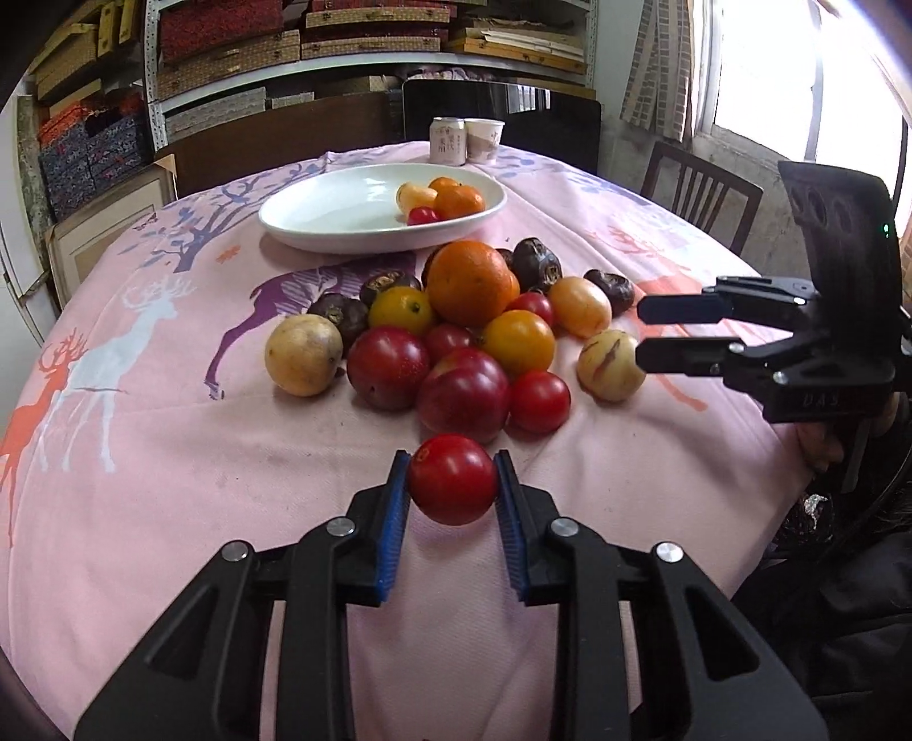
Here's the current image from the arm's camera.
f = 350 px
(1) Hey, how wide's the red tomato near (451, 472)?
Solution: 29 mm
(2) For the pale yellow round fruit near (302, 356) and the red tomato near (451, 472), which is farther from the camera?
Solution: the pale yellow round fruit
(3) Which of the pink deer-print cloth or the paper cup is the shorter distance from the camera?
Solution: the pink deer-print cloth
